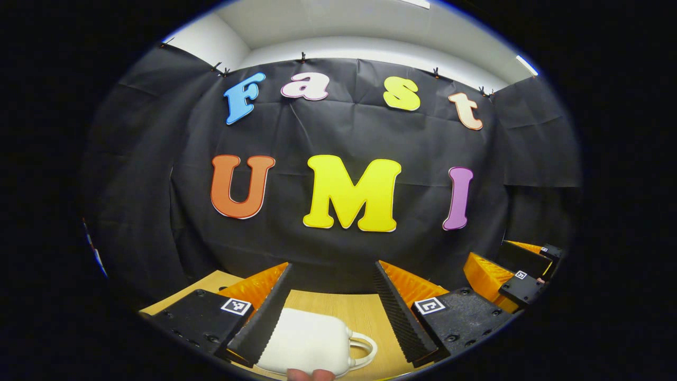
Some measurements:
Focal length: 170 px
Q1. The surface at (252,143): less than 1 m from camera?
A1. yep

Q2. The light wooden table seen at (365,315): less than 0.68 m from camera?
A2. yep

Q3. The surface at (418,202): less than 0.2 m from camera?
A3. nope

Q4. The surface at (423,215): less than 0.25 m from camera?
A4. nope

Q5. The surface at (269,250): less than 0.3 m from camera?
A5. nope

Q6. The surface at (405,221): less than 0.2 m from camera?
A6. nope

